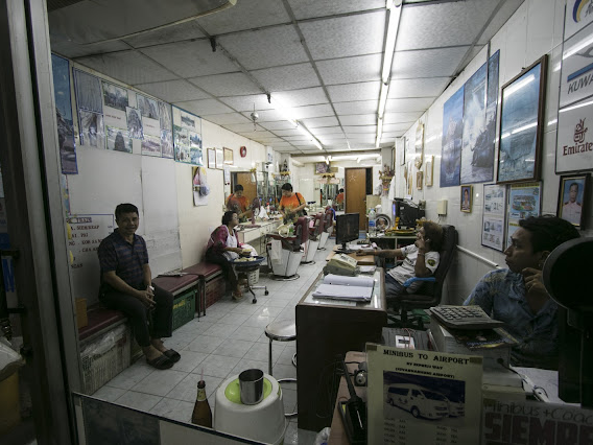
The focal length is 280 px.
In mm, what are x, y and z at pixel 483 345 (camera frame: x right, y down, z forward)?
(590, 386, 861)

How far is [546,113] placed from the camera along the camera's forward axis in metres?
1.79

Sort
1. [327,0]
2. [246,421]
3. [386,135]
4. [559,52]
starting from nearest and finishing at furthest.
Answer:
[246,421] → [559,52] → [327,0] → [386,135]

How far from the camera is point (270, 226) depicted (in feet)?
22.5

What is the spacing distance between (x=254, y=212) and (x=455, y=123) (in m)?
4.51

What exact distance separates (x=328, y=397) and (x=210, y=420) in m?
0.77

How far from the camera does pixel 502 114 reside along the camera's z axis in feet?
7.65

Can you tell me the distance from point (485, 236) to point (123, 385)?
144 inches

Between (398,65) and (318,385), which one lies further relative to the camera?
(398,65)

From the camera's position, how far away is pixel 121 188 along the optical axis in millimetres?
3362

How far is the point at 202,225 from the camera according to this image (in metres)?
5.01

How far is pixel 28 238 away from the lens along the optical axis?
0.83m

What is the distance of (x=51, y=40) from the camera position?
7.64ft

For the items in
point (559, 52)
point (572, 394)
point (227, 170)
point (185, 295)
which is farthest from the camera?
point (227, 170)

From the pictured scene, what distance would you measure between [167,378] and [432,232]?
118 inches

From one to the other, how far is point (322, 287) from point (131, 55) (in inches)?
114

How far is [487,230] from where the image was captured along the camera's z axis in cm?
263

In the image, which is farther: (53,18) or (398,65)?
(398,65)

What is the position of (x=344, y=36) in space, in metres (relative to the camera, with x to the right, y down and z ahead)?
(0.43, -1.67, 2.47)

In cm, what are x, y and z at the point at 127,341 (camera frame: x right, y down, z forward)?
(-168, 118, 278)

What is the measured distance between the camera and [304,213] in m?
7.99

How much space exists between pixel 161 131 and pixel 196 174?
93 cm

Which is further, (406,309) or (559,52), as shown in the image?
(406,309)
